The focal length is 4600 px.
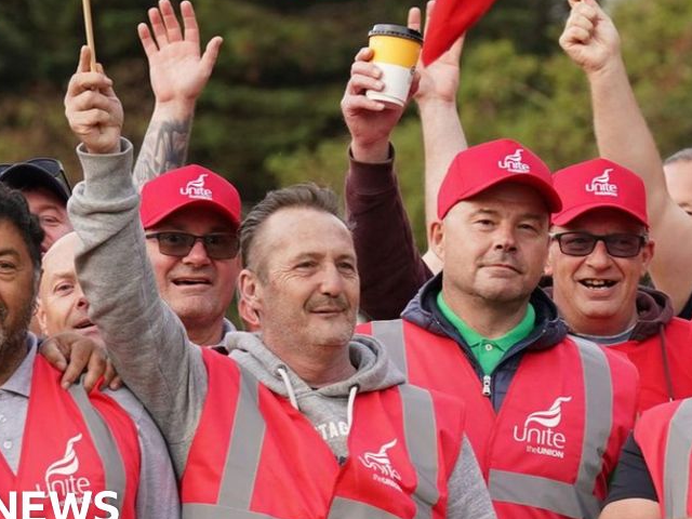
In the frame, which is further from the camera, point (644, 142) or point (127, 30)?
point (127, 30)

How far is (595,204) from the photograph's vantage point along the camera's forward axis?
17124 mm

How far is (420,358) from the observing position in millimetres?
15851

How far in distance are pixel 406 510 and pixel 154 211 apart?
2.72 meters

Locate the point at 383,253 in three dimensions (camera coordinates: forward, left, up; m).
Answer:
(17.16, -0.14, 0.02)

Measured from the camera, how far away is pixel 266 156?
54.2 meters

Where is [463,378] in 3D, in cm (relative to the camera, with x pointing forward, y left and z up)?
(1570, -40, -41)

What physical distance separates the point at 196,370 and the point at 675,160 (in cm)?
622

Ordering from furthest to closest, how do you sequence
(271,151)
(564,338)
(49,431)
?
(271,151)
(564,338)
(49,431)

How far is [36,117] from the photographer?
51474 millimetres

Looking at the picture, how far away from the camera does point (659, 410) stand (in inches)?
575

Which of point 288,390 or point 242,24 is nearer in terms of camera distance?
point 288,390

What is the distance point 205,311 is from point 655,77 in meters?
29.9

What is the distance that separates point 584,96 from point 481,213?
98.5 feet

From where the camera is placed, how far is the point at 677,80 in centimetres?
4503

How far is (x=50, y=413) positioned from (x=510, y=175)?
2862 mm

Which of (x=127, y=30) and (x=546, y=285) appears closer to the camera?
(x=546, y=285)

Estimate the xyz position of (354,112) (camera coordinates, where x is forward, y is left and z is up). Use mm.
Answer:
(16219, -29, 516)

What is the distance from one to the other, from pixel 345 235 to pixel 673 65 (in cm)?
3047

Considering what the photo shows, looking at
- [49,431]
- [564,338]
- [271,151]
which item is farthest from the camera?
[271,151]

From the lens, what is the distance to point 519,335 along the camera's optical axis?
15.9 m

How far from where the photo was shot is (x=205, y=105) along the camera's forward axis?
55.4 meters

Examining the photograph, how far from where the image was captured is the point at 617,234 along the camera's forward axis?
17.3 m
